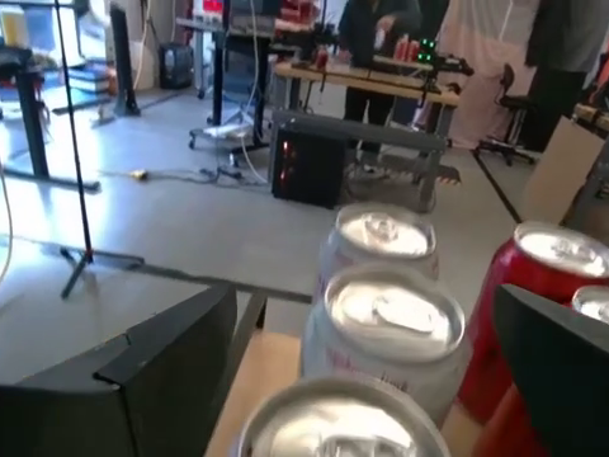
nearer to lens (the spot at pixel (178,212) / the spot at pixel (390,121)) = The spot at pixel (178,212)
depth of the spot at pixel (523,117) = 3.8 metres
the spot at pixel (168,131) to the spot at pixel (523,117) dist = 3.4 metres
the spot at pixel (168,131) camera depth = 4.0 metres
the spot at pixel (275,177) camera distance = 2.9 metres
